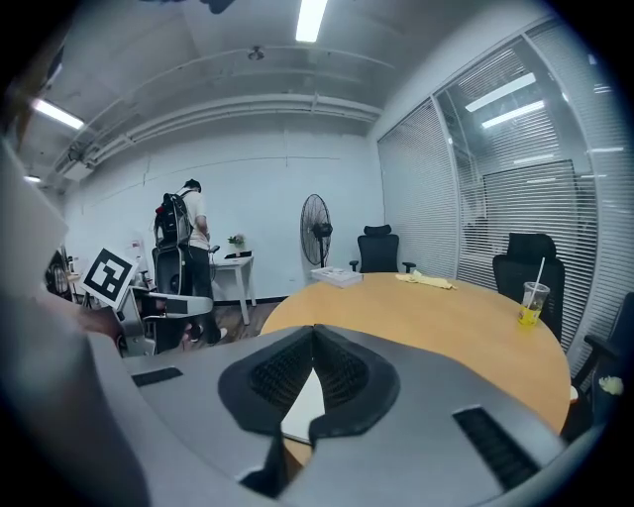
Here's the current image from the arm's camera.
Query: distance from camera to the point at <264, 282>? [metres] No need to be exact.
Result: 2.1
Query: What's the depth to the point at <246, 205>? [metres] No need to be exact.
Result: 1.9
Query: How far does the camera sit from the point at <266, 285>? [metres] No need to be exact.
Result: 2.1
